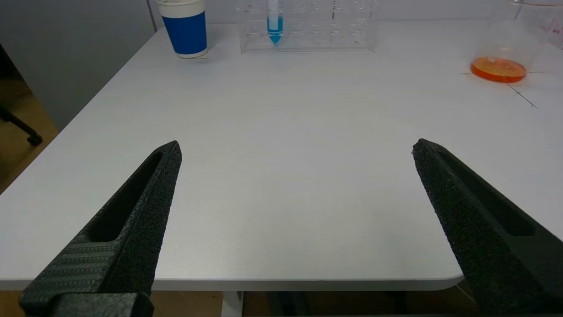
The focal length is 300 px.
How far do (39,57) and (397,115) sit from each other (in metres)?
0.969

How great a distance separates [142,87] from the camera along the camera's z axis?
1.423ft

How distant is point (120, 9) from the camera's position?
71.0 centimetres

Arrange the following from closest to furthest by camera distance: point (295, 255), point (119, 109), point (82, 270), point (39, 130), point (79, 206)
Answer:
point (82, 270) < point (295, 255) < point (79, 206) < point (119, 109) < point (39, 130)

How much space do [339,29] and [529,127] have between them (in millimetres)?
347

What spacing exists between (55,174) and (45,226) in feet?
0.226

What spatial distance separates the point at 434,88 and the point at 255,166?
0.284 m

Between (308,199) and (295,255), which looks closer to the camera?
(295,255)

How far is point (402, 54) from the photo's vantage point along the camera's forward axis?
503mm

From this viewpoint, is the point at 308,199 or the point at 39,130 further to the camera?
the point at 39,130

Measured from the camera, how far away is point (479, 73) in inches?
16.97

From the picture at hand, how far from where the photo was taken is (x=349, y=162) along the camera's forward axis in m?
0.302

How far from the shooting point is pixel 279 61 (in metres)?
0.491

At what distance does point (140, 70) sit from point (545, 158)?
550 millimetres

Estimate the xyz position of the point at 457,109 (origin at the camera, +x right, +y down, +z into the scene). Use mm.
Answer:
(220, -61, 369)

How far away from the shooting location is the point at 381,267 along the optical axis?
8.50 inches

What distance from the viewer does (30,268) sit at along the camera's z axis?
0.728ft

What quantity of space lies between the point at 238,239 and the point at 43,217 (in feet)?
0.583

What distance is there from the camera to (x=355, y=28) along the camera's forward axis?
0.550 metres

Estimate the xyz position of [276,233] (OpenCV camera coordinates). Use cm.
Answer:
(-0.4, 6.1, 24.0)

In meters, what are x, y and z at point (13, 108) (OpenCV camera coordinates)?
(-1.882, -0.351, 2.025)

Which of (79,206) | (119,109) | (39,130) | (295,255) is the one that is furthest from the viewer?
(39,130)

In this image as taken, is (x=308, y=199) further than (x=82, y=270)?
Yes
